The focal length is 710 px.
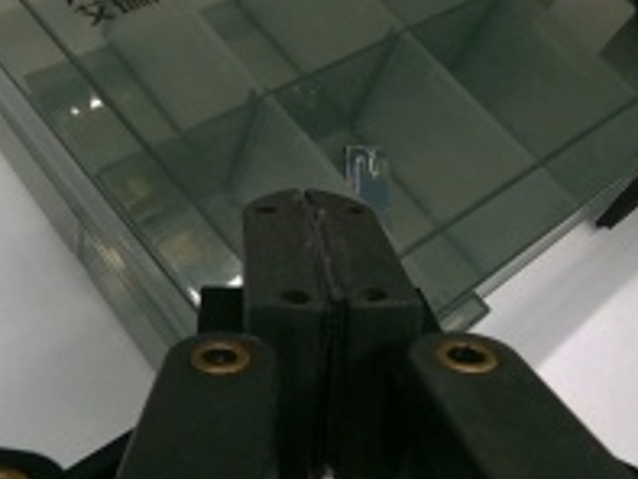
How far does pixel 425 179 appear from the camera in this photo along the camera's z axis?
8.04 inches

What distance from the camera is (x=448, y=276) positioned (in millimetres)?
151

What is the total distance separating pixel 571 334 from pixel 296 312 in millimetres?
153

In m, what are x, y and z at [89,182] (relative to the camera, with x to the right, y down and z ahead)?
(-0.046, -0.011, 0.136)

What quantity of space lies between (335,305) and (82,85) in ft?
0.31

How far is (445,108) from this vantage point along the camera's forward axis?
18.9cm

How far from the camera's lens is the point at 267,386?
6.9cm

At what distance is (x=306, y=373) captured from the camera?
80 millimetres

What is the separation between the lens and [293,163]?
0.16 m

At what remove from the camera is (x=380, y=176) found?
208mm

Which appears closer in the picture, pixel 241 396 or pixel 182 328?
pixel 241 396

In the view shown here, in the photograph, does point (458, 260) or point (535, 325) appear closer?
point (458, 260)

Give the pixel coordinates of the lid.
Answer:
(331, 43)

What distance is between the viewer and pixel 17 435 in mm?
150

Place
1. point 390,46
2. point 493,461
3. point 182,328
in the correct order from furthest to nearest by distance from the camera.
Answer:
point 390,46 > point 182,328 > point 493,461

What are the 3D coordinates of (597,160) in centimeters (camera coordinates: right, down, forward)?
(7.0, -2.0, 18.4)

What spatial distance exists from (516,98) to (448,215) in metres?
0.08

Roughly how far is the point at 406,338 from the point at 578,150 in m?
0.12
